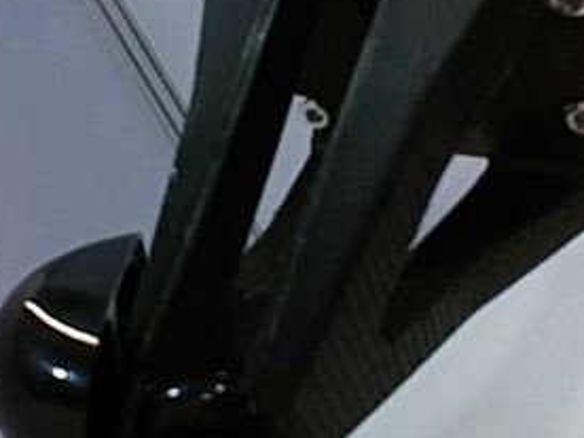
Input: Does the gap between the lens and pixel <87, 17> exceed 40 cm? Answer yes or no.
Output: yes
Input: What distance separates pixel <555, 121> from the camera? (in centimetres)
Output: 10.3 cm
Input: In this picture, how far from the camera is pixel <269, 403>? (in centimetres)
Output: 7.5 cm
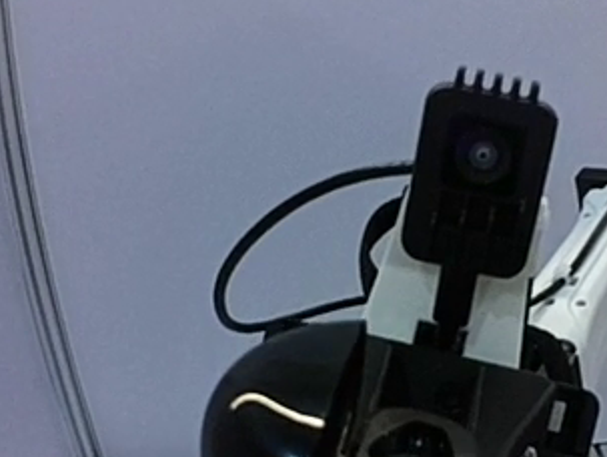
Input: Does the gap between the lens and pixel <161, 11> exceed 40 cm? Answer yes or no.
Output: yes
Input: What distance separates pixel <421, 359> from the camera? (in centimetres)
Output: 18.0 cm
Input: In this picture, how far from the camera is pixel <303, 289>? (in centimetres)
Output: 87.4 cm
